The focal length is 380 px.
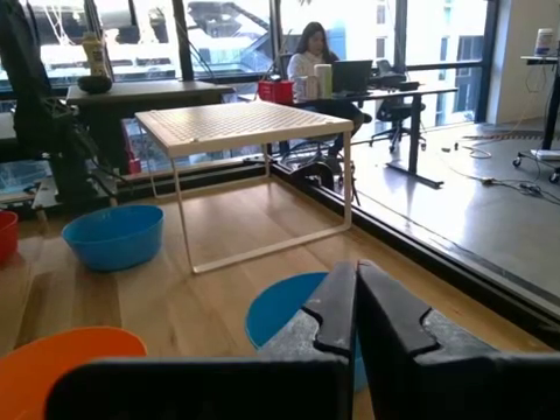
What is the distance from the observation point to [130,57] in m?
2.838

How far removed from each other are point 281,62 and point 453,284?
3262 mm

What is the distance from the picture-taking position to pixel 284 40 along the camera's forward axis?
3.506 m

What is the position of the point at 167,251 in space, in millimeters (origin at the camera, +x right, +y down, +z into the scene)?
(-146, 55, 527)

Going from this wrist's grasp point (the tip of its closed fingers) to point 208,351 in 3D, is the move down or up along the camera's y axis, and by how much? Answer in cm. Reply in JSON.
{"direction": "down", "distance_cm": 10.4}

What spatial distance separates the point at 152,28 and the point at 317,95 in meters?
1.308

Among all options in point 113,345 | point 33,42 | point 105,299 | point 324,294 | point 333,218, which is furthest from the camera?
point 33,42

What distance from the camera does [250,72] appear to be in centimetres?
350.1

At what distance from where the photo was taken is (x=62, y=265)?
20.21 inches

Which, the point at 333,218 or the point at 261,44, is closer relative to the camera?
the point at 333,218

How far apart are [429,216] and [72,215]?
2129mm

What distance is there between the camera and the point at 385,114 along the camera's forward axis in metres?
3.378

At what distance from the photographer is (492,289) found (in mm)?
351

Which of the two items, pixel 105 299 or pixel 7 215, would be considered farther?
pixel 7 215

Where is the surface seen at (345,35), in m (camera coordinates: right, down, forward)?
(0.645, -1.686, 3.672)

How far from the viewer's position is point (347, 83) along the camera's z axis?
2.695 meters

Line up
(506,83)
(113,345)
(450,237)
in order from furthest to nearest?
(506,83) → (450,237) → (113,345)

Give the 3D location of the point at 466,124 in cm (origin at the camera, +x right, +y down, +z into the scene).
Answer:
(231.9, -106.9, 455.8)

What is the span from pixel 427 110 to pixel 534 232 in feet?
8.674

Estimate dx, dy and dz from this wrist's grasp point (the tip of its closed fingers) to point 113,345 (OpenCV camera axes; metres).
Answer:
(-0.147, 0.083, 0.195)

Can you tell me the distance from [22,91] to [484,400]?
28.34 inches

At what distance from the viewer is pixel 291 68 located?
3082 millimetres

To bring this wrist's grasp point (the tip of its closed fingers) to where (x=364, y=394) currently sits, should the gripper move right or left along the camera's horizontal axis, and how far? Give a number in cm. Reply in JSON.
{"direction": "right", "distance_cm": 4.0}

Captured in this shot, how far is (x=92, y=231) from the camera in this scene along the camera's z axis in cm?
52.7

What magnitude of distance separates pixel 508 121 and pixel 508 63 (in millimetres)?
679

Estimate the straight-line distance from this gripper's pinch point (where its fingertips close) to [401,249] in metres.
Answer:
0.378
